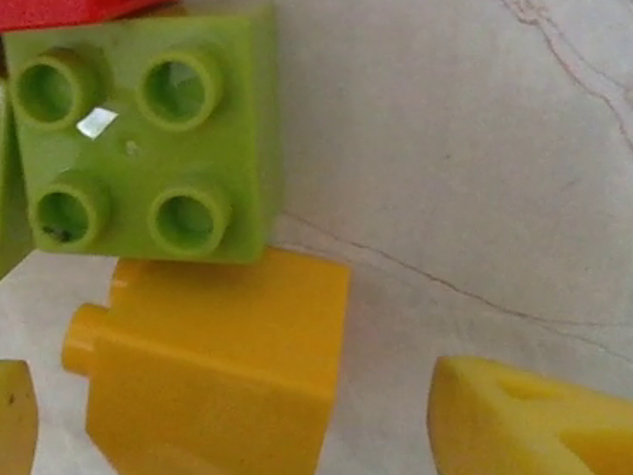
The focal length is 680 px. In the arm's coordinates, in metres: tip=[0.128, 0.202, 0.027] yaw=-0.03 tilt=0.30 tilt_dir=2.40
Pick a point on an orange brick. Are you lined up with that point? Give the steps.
Orange brick: at (208, 393)
Going straight down, the gripper lands at: (229, 393)
Gap right in the picture ≈ -0.001 m
Gap up in the picture ≈ 0.006 m
Picture right, in the arm's axes = (cos(yaw), sin(yaw)) = (cos(-0.03), sin(-0.03)) = (1.000, -0.030)
Picture up, in the arm's axes = (-sin(yaw), cos(yaw)) = (0.030, 1.000)
Move = gap right * picture right + gap up * picture up = -0.001 * (1.000, -0.030) + 0.006 * (0.030, 1.000) = (-0.001, 0.006) m
Target = tip + move = (0.128, 0.202) + (-0.001, 0.006) = (0.127, 0.208) m
Length of the move = sqrt((-0.001)^2 + 0.006^2) = 0.006 m
Lined up (within 0.02 m)? 0.006 < 0.02, so yes
